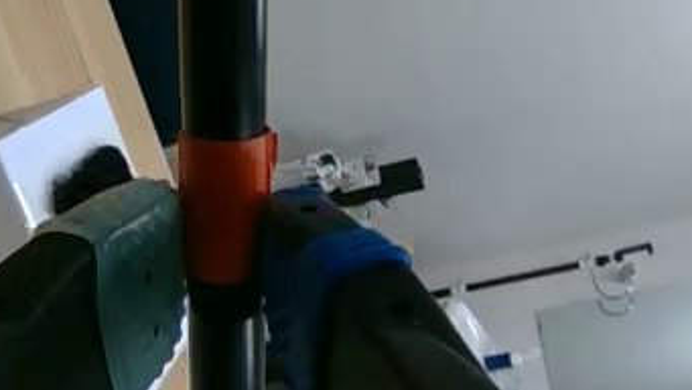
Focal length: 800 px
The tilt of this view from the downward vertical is 76 degrees.
